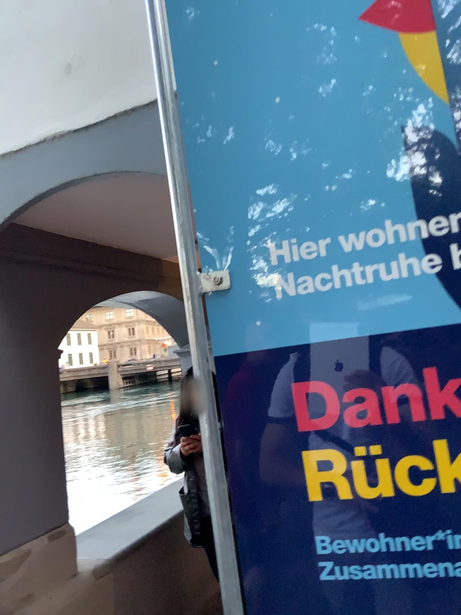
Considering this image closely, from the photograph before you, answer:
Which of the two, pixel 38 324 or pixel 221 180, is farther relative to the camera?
pixel 38 324

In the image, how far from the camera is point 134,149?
5.43ft

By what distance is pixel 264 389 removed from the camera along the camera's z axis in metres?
0.76

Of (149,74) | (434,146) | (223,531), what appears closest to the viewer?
(434,146)

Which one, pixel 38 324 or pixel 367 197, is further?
pixel 38 324

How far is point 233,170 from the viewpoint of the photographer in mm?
787

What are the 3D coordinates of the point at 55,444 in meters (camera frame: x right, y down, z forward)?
(-0.74, 0.61, 2.17)

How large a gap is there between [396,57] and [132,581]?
2442mm

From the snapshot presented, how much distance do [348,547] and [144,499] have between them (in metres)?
2.51

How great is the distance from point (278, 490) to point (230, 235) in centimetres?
38

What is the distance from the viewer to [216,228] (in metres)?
0.79

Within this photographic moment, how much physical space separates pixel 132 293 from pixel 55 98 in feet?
3.99

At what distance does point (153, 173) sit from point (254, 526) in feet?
3.95

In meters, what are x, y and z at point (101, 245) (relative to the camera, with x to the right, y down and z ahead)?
(-0.66, -0.28, 2.62)

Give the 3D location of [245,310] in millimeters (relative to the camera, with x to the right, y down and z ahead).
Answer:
(23, 14, 769)

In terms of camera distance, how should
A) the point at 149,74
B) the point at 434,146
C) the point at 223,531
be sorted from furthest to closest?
the point at 149,74 → the point at 223,531 → the point at 434,146

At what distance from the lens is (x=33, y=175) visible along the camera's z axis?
6.02 ft

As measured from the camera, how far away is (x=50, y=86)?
5.89 ft

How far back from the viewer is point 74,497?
3033mm

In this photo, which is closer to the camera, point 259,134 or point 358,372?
point 358,372

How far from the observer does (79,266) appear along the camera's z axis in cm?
249

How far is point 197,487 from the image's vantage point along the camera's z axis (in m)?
2.48

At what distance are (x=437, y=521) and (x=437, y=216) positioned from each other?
41cm
